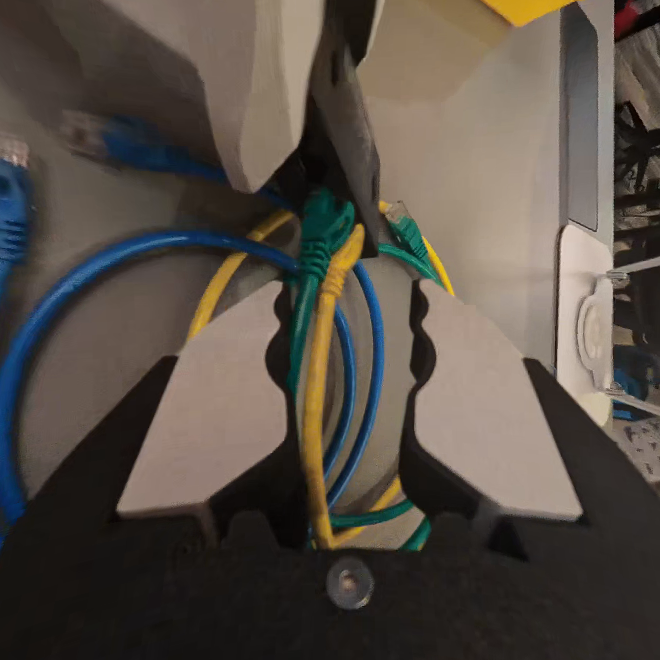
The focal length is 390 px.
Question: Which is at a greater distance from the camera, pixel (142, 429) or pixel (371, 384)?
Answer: Pixel (371, 384).

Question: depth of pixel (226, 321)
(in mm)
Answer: 106mm.

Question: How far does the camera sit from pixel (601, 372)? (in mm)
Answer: 450mm.

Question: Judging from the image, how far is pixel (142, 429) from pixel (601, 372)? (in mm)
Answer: 523mm.

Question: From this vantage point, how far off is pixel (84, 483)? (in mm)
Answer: 69mm.

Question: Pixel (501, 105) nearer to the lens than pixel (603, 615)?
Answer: No.

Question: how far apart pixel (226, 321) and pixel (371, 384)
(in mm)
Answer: 118mm.

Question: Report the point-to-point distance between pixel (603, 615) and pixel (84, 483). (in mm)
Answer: 79mm.

